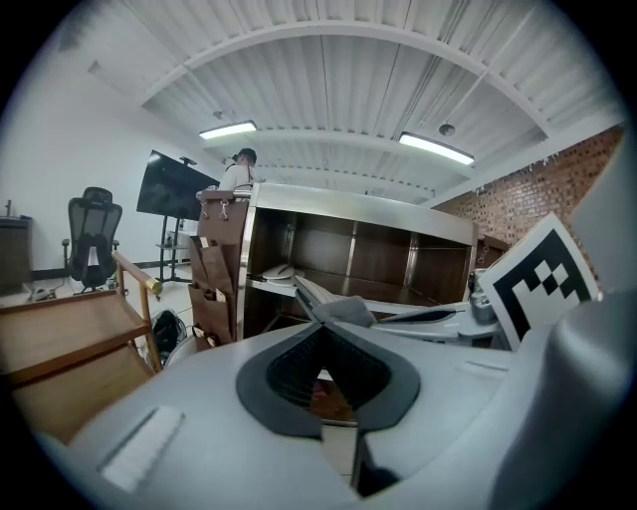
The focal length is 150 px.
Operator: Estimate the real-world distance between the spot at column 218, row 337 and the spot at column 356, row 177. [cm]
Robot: 421.7 cm
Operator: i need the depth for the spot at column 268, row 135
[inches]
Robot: 90.6 in
